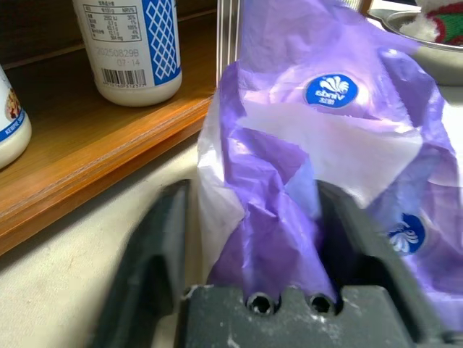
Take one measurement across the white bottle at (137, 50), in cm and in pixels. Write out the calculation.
Real span ~ 5.1 cm
Endpoints: (88, 54), (178, 47)
Span in pixels = sqrt((178 - 88)**2 + (54 - 47)**2) = 90 px
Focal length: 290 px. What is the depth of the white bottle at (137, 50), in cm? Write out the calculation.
Distance = focal length * real span / span in pixels = 290 * 5.1 / 90 = 16.4 cm
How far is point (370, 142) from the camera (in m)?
0.103
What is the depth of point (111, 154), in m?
0.144
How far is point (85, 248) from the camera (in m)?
0.130
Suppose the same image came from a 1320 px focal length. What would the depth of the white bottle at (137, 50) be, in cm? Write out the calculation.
Distance = focal length * real span / span in pixels = 1320 * 5.1 / 90 = 74.8 cm
